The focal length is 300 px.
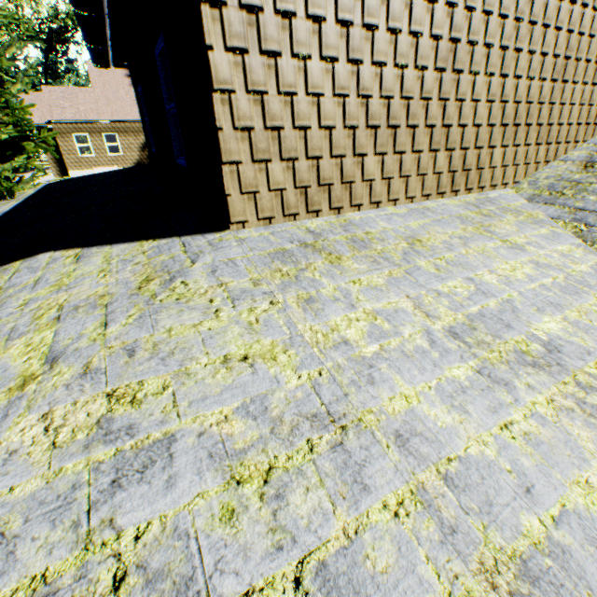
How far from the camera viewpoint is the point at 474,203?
4496 millimetres

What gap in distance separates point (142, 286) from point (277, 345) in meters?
1.36

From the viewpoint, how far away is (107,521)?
1225 mm

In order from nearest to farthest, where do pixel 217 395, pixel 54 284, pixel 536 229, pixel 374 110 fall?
pixel 217 395 → pixel 54 284 → pixel 374 110 → pixel 536 229

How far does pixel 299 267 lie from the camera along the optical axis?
279 cm

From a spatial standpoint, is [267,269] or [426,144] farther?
[426,144]

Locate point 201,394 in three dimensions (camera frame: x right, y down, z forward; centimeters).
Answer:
(-55, 55, 171)

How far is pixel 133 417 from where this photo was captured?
1571 millimetres

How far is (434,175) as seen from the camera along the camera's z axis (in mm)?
4289

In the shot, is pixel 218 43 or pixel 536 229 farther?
pixel 536 229

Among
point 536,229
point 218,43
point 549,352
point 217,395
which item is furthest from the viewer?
point 536,229

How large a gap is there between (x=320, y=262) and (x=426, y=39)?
2.89 metres

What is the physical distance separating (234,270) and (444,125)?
11.5 ft

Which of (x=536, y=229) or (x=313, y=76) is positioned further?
(x=536, y=229)

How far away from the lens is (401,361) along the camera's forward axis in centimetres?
200

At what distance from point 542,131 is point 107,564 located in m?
7.26

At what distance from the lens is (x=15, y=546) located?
115cm

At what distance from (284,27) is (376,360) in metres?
3.00

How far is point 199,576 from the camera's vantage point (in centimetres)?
112

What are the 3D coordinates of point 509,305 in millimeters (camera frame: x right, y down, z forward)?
(1823, 60, 2576)

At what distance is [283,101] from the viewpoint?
2.93 m

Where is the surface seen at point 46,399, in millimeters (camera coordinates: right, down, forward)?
(-1362, 546, 1611)

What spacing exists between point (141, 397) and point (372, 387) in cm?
134
